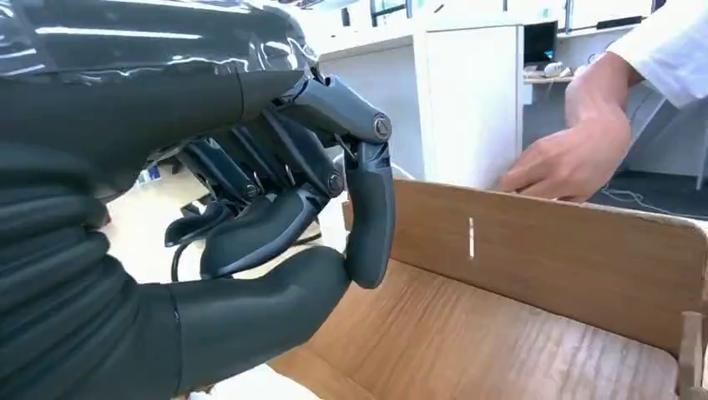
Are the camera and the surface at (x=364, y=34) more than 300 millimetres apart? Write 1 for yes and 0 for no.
1
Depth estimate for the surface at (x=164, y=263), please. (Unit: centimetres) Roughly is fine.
48 centimetres.
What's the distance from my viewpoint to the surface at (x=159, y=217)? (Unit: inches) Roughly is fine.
26 inches.
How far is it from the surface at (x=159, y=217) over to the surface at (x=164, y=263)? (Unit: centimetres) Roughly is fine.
21 centimetres.
